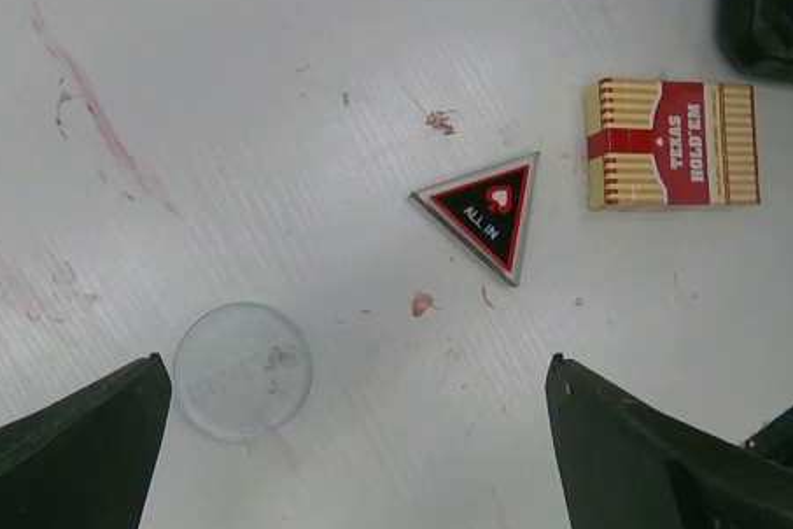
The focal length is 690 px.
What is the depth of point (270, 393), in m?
0.32
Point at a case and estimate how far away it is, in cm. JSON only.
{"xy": [765, 20], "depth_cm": 34.0}
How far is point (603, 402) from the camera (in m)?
0.11
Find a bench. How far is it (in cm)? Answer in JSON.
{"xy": [258, 37], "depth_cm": 32.5}
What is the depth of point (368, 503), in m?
0.33
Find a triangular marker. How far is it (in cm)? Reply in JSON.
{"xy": [485, 212], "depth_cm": 34.1}
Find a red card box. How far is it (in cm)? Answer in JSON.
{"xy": [673, 142], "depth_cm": 35.1}
